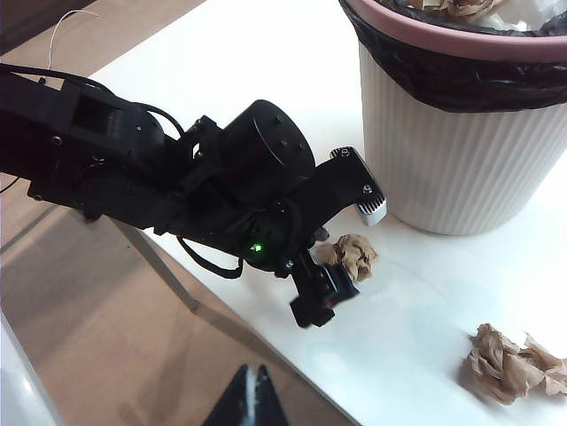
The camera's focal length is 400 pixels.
lateral correction for the trash can at (x=465, y=106) - 12.7 cm to the right
the trash can at (x=465, y=106) along-axis offset from fingertips - 21.7 cm
